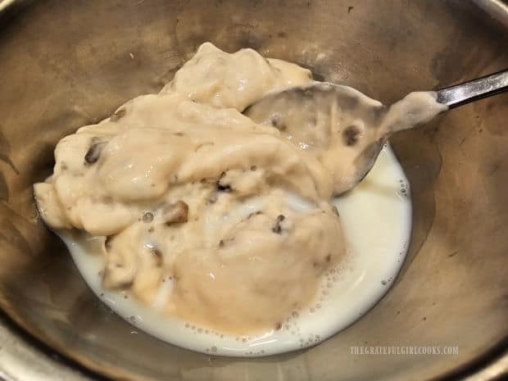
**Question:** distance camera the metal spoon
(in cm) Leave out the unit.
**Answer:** 28.7

